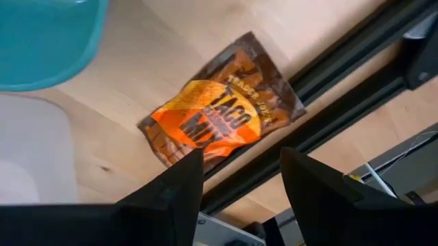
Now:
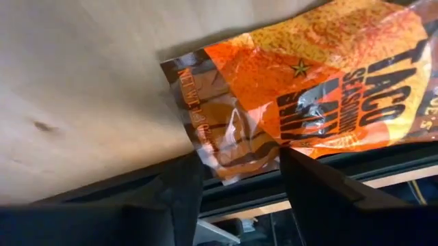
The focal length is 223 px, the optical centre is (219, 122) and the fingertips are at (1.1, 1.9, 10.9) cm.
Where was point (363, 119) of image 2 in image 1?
[232, 125]
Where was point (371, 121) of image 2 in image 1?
[238, 125]
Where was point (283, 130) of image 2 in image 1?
[194, 141]
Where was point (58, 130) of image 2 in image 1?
[110, 169]
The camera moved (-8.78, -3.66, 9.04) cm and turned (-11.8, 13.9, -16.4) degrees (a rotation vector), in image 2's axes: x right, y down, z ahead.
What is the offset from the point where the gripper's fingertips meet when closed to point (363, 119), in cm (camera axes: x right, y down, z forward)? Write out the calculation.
Same point in image 1: (232, 125)
Lens distortion: small
Corrected for the turn = (232, 125) rotated by (11.8, -13.9, 16.4) degrees = (183, 74)
Disparity in x = 183 - 363 = -180 px
Pixels from centre = 183 - 219 = -36 px
Depth = (focal length × move right - pixels from centre × move ahead) / disparity = (223 × (-8.78) - (-36) × 9.04) / (-180) = (-1957.94 - (-325.44)) / (-180) = -1632.5 / (-180) = 9.1 cm
Right of the camera = (x - centre x) × depth / focal length = (363 - 219) × 9.1 / 223 = 5.9 cm
Down from the camera = (y - centre y) × depth / focal length = (119 - 122) × 9.1 / 223 = -0.1 cm
Offset = (right, down, depth) - fingertips = (5.9, -0.1, 9.1) - (1.1, 1.9, 10.9) = (4.8, -2.0, -1.8) cm
Between the fingers? no
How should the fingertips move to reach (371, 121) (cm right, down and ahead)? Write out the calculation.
Same point in image 1: (238, 125)
Lens distortion: small
Corrected for the turn = (238, 125) rotated by (11.8, -13.9, 16.4) degrees = (189, 76)
Disparity in x = 189 - 371 = -182 px
Pixels from centre = 189 - 219 = -30 px
Depth = (focal length × move right - pixels from centre × move ahead) / disparity = (223 × (-8.78) - (-30) × 9.04) / (-182) = (-1957.94 - (-271.2)) / (-182) = -1686.74 / (-182) = 9.3 cm
Right of the camera = (x - centre x) × depth / focal length = (371 - 219) × 9.3 / 223 = 6.3 cm
Down from the camera = (y - centre y) × depth / focal length = (121 - 122) × 9.3 / 223 = 0.0 cm
Offset = (right, down, depth) - fingertips = (6.3, 0.0, 9.3) - (1.1, 1.9, 10.9) = (5.2, -1.9, -1.6) cm
Between the fingers? no
